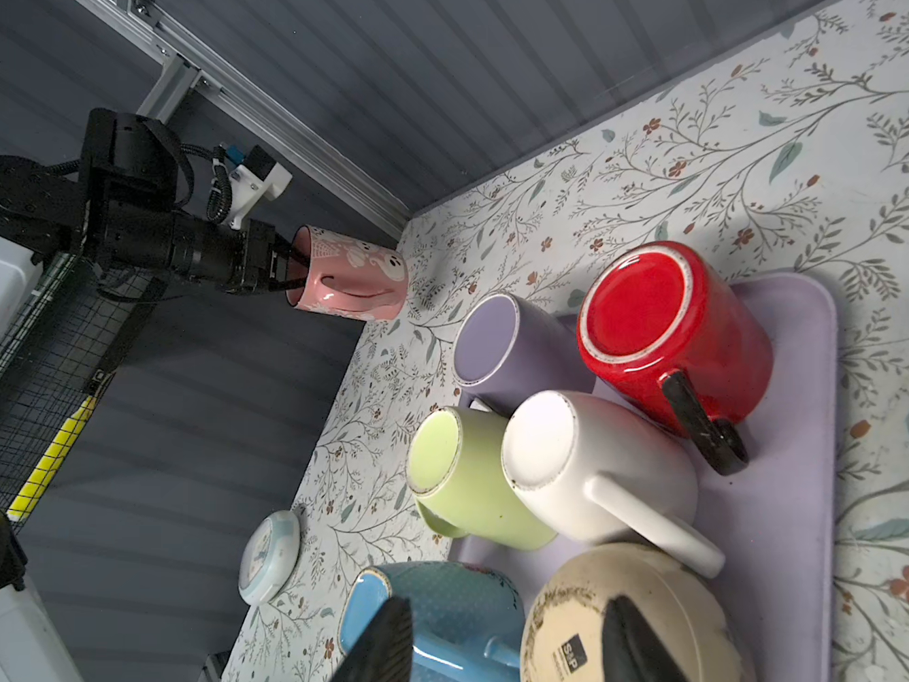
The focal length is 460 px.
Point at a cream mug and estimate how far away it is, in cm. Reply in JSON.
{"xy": [597, 472], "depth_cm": 22.3}
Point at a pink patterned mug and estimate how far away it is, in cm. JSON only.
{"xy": [356, 278], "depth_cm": 51.6}
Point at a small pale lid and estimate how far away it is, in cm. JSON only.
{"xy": [270, 553], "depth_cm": 58.3}
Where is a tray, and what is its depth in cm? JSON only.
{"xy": [765, 508], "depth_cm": 24.3}
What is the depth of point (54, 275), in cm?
55.0
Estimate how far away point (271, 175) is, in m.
0.501
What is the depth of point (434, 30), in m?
0.527
